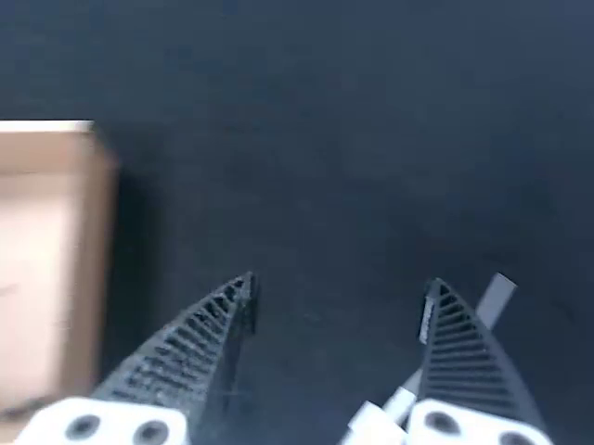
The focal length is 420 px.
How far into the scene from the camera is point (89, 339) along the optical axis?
216 millimetres

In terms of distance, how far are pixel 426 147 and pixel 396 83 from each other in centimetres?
4.8

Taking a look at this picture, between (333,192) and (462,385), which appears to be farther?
(333,192)

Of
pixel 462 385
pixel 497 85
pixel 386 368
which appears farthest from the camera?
pixel 497 85

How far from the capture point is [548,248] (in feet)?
0.83

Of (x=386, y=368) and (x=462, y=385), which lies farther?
(x=386, y=368)

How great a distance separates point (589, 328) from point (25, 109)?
1.196 feet

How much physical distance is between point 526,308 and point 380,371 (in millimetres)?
93

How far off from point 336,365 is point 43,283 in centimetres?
17.0

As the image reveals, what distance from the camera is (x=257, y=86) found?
0.904ft

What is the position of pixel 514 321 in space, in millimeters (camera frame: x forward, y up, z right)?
(243, -59, 128)

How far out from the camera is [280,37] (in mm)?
285

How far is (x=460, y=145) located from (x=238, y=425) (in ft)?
0.70

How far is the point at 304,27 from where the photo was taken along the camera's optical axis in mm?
288

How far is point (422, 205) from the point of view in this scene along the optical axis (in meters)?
0.26

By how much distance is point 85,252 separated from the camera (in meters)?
0.21

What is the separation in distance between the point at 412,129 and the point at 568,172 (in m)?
0.10

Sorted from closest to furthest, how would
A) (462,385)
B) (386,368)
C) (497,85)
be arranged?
(462,385) < (386,368) < (497,85)

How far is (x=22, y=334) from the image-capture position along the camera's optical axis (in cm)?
22.9

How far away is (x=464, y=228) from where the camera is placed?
255 mm

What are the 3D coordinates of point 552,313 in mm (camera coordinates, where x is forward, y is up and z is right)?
(244, -56, 151)

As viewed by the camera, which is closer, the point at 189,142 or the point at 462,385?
the point at 462,385

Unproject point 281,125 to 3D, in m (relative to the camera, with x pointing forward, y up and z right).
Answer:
(0.269, 0.059, -0.006)
